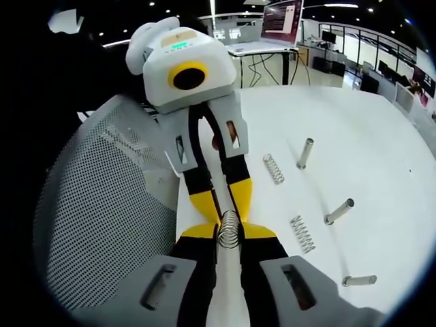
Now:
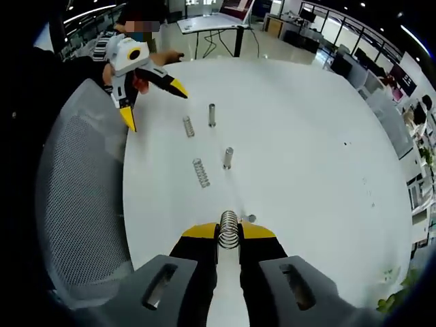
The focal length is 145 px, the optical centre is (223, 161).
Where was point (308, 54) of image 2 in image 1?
[337, 78]
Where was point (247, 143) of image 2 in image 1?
[343, 187]
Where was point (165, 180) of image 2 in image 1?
hidden
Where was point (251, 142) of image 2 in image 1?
[345, 185]
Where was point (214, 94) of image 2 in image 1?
[289, 126]
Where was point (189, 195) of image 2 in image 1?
hidden
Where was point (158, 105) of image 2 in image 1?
hidden
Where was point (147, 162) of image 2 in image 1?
hidden
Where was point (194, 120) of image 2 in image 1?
[276, 159]
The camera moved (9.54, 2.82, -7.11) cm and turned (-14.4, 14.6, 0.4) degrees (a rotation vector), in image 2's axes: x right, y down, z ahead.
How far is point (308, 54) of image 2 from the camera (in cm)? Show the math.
Match in image 1: (337, 78)
Lens distortion: too large to triangulate
Depth ≈ 267.8 cm
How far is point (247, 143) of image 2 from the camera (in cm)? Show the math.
Match in image 1: (343, 187)
Lens distortion: too large to triangulate
Depth ≈ 29.2 cm
